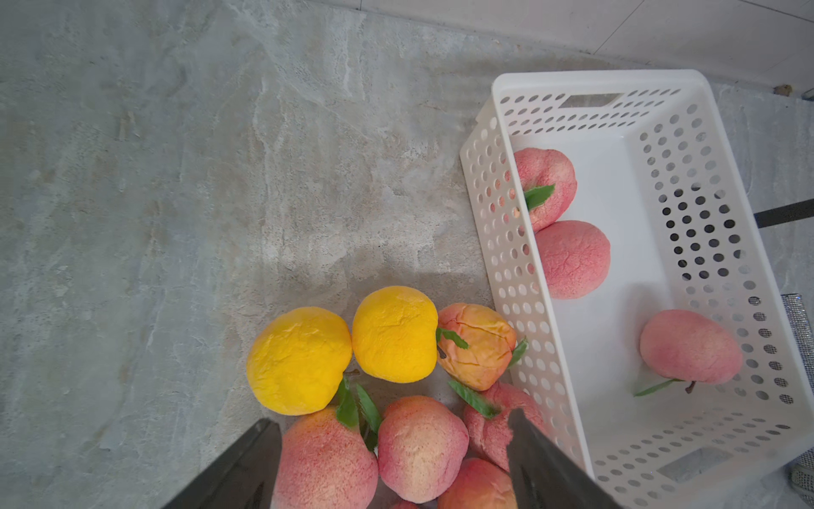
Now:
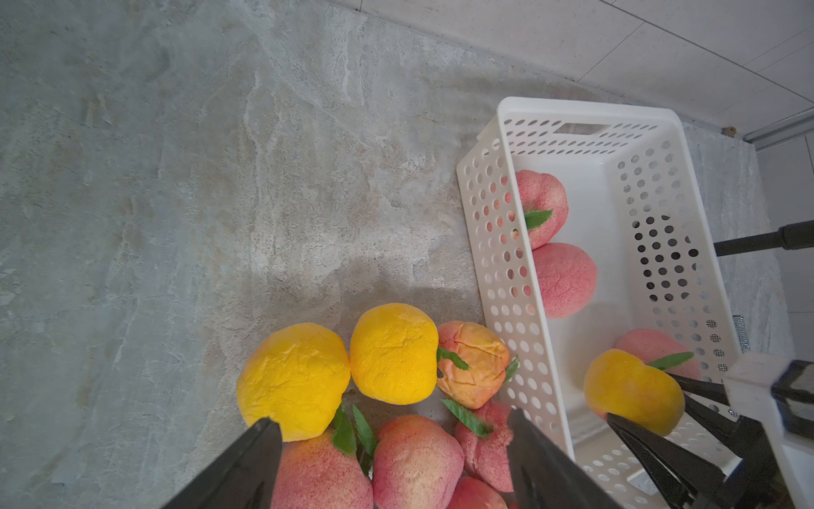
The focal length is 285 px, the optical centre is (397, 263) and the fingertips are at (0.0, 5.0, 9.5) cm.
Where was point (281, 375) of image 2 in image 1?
[283, 350]
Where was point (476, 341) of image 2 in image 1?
[479, 321]
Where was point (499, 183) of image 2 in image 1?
[498, 163]
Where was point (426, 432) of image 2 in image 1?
[428, 409]
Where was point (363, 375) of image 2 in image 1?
[363, 353]
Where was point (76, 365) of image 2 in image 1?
[116, 348]
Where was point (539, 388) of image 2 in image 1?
[547, 369]
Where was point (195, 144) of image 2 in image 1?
[210, 149]
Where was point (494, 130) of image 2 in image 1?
[490, 109]
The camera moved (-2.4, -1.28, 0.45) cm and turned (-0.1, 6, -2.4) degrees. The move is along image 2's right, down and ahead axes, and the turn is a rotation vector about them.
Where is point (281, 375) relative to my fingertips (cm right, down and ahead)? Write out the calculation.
Same point in image 1: (283, 350)
Lens distortion: small
With the camera's turn undone = (283, 350) rotated by (0.1, -6, 2.4) degrees = (243, 348)
Parallax in x = 243 - 281 = -38 px
Pixels from centre = 243 - 397 = -154 px
Depth = (focal length * move right - pixels from centre * move ahead) / parallax = (285 * (-2.4) - (-154) * 0.45) / (-38) = (-684 - (-69.3)) / (-38) = -614.7 / (-38) = 16.2 cm
Right of the camera ≈ -6.6 cm
Down from the camera ≈ 5.9 cm
Offset = (right, down, depth) - fingertips = (-6.6, 5.9, 16.2) - (0.0, 5.0, 9.5) = (-6.6, 0.9, 6.7) cm
Would closing now pinch that exact spot? no
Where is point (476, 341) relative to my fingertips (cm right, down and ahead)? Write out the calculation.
Same point in image 1: (479, 321)
Lens distortion: small
With the camera's turn undone = (479, 321) rotated by (0.1, -6, 2.4) degrees = (445, 322)
Parallax in x = 445 - 476 = -31 px
Pixels from centre = 445 - 397 = 48 px
Depth = (focal length * move right - pixels from centre * move ahead) / parallax = (285 * (-2.4) - 48 * 0.45) / (-31) = (-684 - 21.6) / (-31) = -705.6 / (-31) = 22.8 cm
Right of the camera ≈ 6.3 cm
Down from the camera ≈ 5.8 cm
Offset = (right, down, depth) - fingertips = (6.3, 5.8, 22.8) - (0.0, 5.0, 9.5) = (6.3, 0.8, 13.3) cm
Would closing now pinch that exact spot? no
